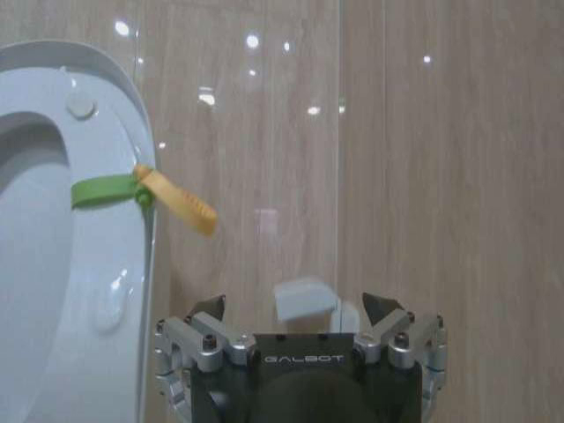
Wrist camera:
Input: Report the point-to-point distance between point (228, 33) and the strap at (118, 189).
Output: 0.490 meters
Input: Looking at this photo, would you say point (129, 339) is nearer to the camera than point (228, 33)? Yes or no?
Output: Yes
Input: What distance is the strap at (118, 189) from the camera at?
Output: 0.337 meters
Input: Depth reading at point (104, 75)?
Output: 0.408 meters
